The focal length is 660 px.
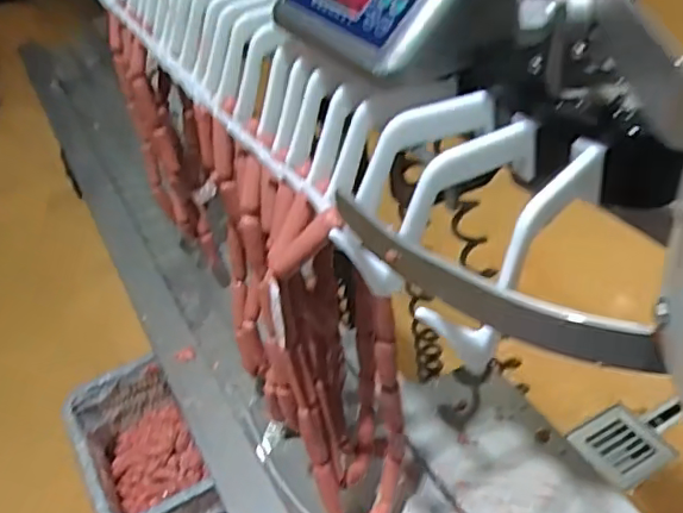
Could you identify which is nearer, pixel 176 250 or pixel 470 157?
pixel 470 157

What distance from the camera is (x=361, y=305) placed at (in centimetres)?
76.9

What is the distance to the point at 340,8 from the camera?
1.970ft

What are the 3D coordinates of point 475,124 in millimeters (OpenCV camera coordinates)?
(113, -111, 559)

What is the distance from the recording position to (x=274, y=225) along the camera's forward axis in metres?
0.656

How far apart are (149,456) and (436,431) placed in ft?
1.949

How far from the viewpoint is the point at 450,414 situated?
1.013 metres

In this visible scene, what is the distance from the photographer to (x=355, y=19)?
22.75 inches

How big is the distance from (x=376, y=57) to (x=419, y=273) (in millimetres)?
188

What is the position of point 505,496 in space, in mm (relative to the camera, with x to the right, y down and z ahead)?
(225, 330, 899)

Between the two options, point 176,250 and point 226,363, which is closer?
point 226,363

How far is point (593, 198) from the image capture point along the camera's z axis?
49.7 cm

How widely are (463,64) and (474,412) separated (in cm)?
61.2

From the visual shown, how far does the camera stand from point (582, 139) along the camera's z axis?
0.487 meters

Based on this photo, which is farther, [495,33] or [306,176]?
[306,176]

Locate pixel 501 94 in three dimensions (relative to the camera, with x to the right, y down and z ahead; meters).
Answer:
(0.132, -0.133, 0.545)

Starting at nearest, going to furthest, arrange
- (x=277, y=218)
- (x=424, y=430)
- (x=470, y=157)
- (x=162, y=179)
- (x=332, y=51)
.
(x=470, y=157) → (x=332, y=51) → (x=277, y=218) → (x=424, y=430) → (x=162, y=179)

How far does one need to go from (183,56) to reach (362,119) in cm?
45.7

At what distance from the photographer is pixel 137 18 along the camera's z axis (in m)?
1.120

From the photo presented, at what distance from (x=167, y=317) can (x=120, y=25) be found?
53.8 cm

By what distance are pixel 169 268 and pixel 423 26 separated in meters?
1.031

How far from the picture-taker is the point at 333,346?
833mm

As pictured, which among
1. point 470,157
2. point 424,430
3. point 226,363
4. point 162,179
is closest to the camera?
point 470,157
